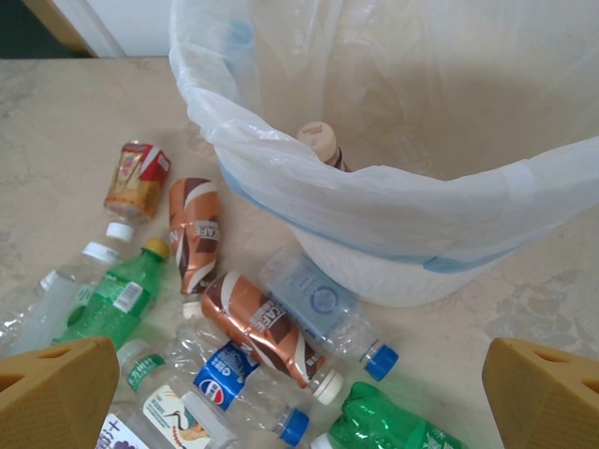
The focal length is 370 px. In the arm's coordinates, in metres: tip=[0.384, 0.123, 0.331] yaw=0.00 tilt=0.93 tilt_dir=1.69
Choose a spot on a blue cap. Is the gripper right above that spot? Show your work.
Blue cap: at (386, 357)
Where the gripper would land: (349, 388)
Error right in the picture ~ 0.035 m
Error up in the picture ~ 0.026 m
Picture right, in the arm's axes = (cos(yaw), sin(yaw)) = (cos(0.00), sin(0.00)) = (1.000, 0.000)
Picture up, in the arm's axes = (-sin(yaw), cos(yaw)) = (0.000, 1.000)
Move = error right * picture right + error up * picture up = 0.035 * (1.000, 0.000) + 0.026 * (0.000, 1.000) = (0.035, 0.026) m
New position = tip + move = (0.384, 0.123) + (0.035, 0.026) = (0.419, 0.149) m
Distance to move = sqrt(0.035**2 + 0.026**2) = 0.044 m
Lined up (within 0.02 m)? 0.044 >= 0.02, so no
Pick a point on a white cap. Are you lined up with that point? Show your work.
White cap: at (328, 392)
Where the gripper would land: (349, 388)
Error right in the picture ~ -0.021 m
Error up in the picture ~ -0.004 m
Picture right, in the arm's axes = (cos(yaw), sin(yaw)) = (cos(0.00), sin(0.00)) = (1.000, 0.000)
Picture up, in the arm's axes = (-sin(yaw), cos(yaw)) = (0.000, 1.000)
Move = error right * picture right + error up * picture up = -0.021 * (1.000, 0.000) + (-0.004) * (0.000, 1.000) = (-0.021, -0.004) m
New position = tip + move = (0.384, 0.123) + (-0.021, -0.004) = (0.363, 0.119) m
Distance to move = sqrt((-0.021)**2 + (-0.004)**2) = 0.021 m
Lined up (within 0.02 m)? 0.021 >= 0.02, so no
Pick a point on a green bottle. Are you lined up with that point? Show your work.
Green bottle: at (125, 292)
Where the gripper would land: (349, 388)
Error right in the picture ~ -0.239 m
Error up in the picture ~ 0.095 m
Picture right, in the arm's axes = (cos(yaw), sin(yaw)) = (cos(0.00), sin(0.00)) = (1.000, 0.000)
Picture up, in the arm's axes = (-sin(yaw), cos(yaw)) = (0.000, 1.000)
Move = error right * picture right + error up * picture up = -0.239 * (1.000, 0.000) + 0.095 * (0.000, 1.000) = (-0.239, 0.095) m
New position = tip + move = (0.384, 0.123) + (-0.239, 0.095) = (0.145, 0.218) m
Distance to move = sqrt((-0.239)**2 + 0.095**2) = 0.257 m
Lined up (within 0.02 m)? 0.257 >= 0.02, so no
